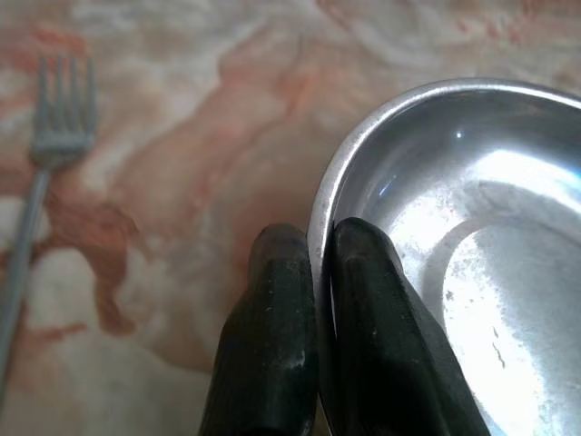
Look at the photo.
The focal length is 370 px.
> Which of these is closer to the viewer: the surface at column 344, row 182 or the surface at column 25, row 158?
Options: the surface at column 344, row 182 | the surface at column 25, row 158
the surface at column 344, row 182
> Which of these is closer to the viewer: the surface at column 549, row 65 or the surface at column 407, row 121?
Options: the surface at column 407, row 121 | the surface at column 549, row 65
the surface at column 407, row 121
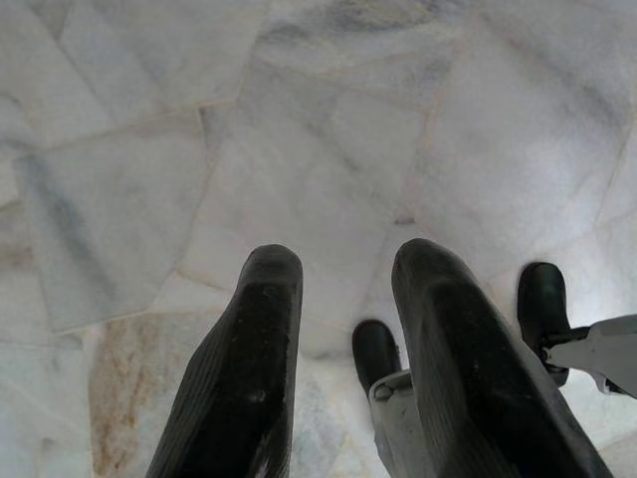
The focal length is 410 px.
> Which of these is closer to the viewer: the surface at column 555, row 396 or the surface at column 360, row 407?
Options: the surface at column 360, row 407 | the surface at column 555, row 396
the surface at column 555, row 396
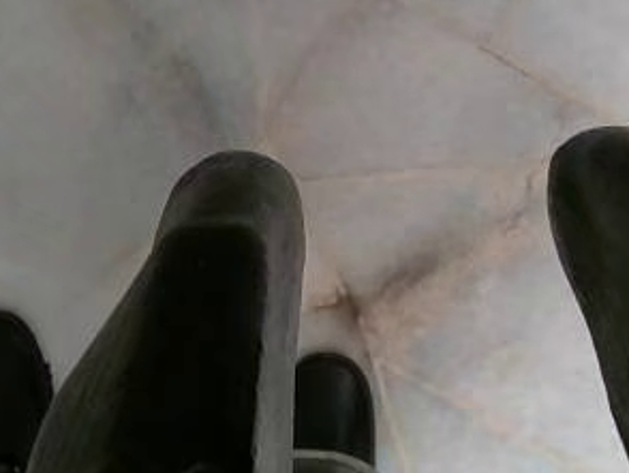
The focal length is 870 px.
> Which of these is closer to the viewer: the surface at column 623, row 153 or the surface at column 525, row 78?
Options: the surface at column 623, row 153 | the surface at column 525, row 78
the surface at column 623, row 153
